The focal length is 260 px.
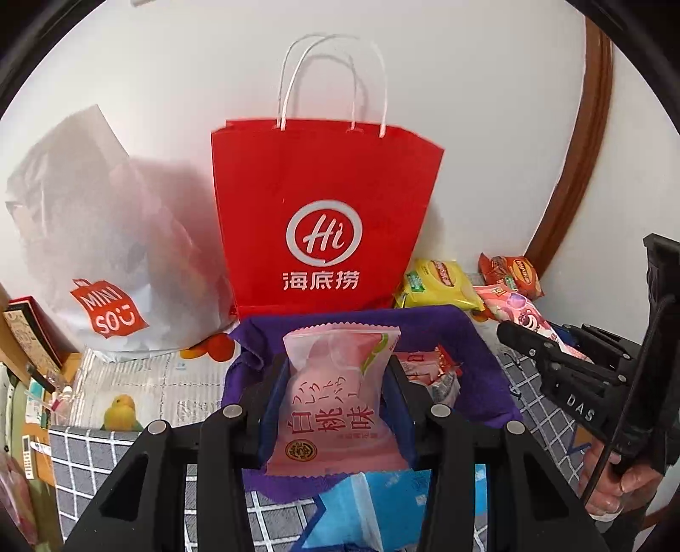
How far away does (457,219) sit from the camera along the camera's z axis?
43.9 cm

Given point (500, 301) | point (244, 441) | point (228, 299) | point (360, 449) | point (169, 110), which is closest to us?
point (244, 441)

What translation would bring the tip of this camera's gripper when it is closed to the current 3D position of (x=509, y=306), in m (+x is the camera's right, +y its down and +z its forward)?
(0.132, -0.026, 0.035)

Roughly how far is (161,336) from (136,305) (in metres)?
0.061

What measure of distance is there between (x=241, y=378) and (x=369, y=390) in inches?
8.21

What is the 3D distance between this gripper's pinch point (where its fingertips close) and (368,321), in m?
0.243

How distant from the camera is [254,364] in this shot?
0.967ft

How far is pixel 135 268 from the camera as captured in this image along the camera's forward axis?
200 millimetres

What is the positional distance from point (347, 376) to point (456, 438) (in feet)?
0.172

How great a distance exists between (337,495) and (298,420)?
0.192 metres

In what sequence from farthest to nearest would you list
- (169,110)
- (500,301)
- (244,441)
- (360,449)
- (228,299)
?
(228,299) → (169,110) → (500,301) → (360,449) → (244,441)

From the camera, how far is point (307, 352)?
0.108m

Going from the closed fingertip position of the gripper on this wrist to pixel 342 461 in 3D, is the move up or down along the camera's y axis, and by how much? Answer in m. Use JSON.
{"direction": "down", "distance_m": 0.030}

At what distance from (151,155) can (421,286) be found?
17.51 inches

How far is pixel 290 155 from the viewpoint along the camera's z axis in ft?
0.688

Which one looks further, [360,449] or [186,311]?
[186,311]

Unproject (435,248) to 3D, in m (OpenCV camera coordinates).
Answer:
(0.194, -0.090, 0.475)

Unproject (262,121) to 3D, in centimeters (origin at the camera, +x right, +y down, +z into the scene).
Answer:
(-8.7, -20.6, 25.2)

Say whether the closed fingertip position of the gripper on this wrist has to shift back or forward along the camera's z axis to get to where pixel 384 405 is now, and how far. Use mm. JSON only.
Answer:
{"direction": "back", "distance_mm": 31}

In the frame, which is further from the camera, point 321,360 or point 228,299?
point 228,299

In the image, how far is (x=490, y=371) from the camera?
30.4cm

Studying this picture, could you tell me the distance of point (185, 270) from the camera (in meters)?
0.268

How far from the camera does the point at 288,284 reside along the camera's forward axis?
32.0cm

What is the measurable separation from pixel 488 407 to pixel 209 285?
16.01 inches

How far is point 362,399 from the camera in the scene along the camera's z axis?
0.100 metres

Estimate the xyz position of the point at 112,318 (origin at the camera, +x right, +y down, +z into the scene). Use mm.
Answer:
(-264, 28, 225)
